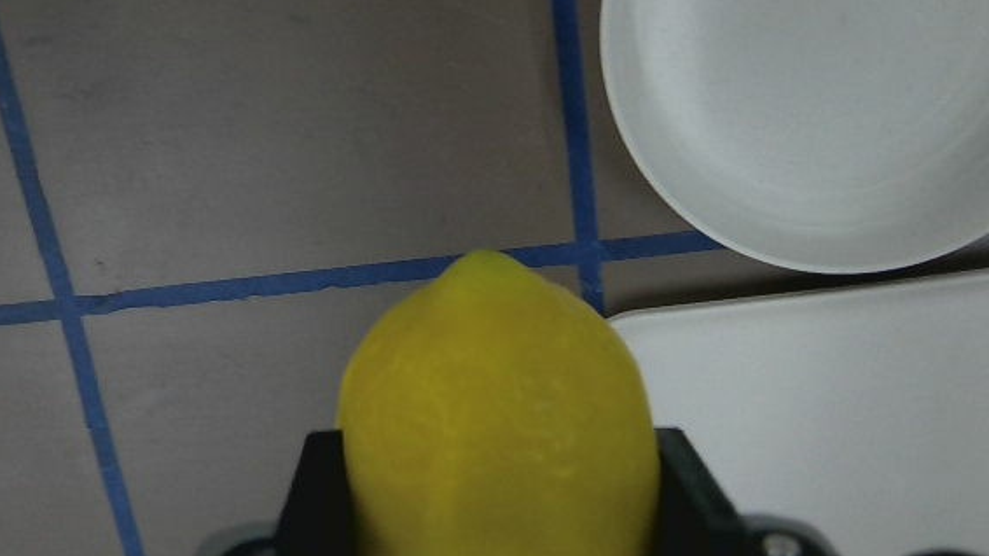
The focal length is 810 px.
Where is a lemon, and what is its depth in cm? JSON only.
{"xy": [502, 458], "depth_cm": 13.1}
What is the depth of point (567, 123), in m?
0.340
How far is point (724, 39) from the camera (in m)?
0.324
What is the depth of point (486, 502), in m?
0.129
